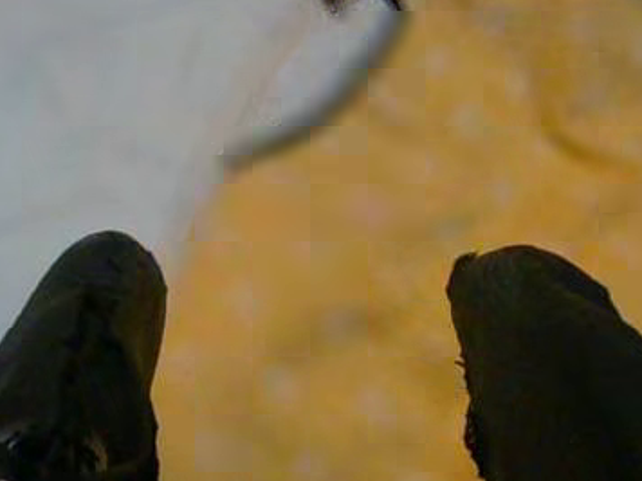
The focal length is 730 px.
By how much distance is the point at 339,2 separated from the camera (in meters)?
0.313

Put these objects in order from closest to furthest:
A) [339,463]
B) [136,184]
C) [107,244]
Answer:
[107,244]
[339,463]
[136,184]

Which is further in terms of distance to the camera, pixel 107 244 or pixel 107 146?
pixel 107 146

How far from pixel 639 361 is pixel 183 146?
23.2 cm

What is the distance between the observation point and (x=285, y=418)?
0.765 ft

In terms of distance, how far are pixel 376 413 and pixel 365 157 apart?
0.318ft

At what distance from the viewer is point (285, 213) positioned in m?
0.266

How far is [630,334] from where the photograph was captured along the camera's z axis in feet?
0.265

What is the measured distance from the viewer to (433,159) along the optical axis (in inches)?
11.16

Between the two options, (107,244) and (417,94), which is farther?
(417,94)

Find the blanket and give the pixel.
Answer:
(395, 323)

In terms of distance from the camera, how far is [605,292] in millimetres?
91

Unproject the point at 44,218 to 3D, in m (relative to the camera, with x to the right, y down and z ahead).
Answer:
(-0.103, -0.008, 0.263)

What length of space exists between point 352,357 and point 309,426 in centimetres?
2.6

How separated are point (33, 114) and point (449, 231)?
0.172m

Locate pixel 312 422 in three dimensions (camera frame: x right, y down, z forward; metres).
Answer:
(-0.003, 0.057, 0.233)

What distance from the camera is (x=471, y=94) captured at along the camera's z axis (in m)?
0.297

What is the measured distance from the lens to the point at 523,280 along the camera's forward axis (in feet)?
0.299
